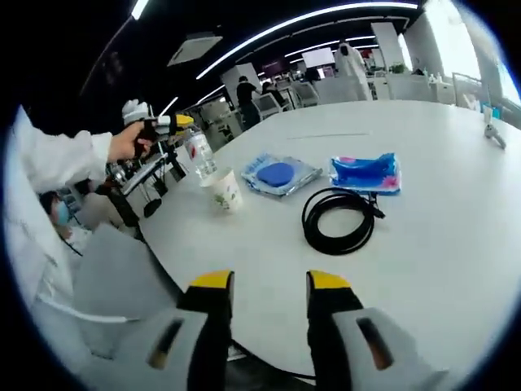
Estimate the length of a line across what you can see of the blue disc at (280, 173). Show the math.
True size ≈ 8.2 cm
Endpoints: (260, 180), (293, 169)
Apparent size = √((293 − 260)² + (180 − 169)²) = 35 px
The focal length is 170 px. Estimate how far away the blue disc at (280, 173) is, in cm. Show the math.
Depth = focal length × true size / apparent size = 170 × 8.2 / 35 = 39.8 cm
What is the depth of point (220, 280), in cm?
9.0
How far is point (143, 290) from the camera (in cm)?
20.7
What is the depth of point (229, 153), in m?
0.754
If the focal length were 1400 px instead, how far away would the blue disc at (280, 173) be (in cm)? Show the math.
Depth = focal length × true size / apparent size = 1400 × 8.2 / 35 = 328.0 cm
